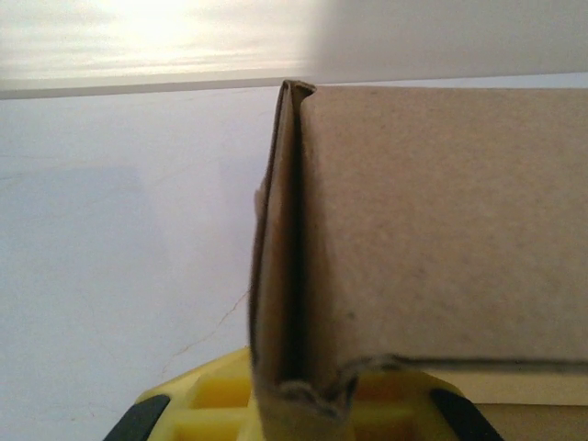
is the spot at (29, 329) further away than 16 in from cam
no

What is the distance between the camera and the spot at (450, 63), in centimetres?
47.0 cm

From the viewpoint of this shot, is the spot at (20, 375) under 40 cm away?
yes

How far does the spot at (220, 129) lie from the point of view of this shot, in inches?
14.2 in

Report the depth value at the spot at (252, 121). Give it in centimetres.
37.2 cm

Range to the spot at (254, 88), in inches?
16.9 in

